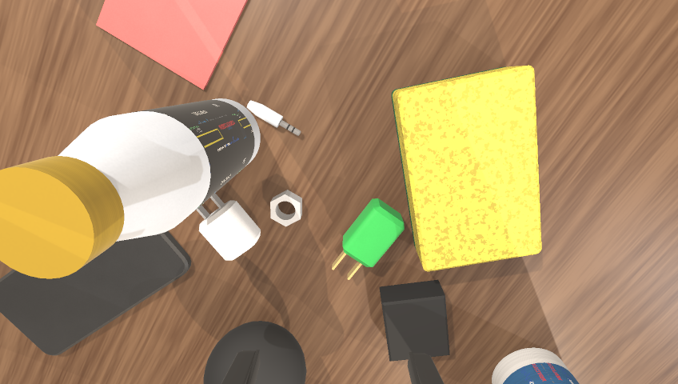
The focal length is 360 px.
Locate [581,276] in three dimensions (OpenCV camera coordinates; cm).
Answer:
(16.9, 5.9, 25.4)

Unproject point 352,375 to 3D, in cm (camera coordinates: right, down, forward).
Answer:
(1.0, 14.3, 28.5)

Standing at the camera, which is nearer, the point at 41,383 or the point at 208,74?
the point at 208,74

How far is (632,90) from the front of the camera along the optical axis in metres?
0.217

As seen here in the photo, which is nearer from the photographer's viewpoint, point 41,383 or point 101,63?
point 101,63

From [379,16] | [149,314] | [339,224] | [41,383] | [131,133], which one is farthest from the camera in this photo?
[41,383]

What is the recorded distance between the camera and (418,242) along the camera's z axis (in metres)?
0.219

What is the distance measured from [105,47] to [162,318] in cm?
18.9

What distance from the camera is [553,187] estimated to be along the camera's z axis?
235 millimetres

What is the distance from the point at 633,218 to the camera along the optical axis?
0.240 m

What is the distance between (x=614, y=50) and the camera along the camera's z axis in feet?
0.689

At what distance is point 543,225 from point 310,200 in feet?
0.512

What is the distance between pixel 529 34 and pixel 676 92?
96 millimetres

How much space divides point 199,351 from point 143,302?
0.057 metres

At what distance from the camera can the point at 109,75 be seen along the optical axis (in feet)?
0.727

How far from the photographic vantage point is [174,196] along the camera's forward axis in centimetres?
12.5

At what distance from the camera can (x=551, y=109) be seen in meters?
0.221
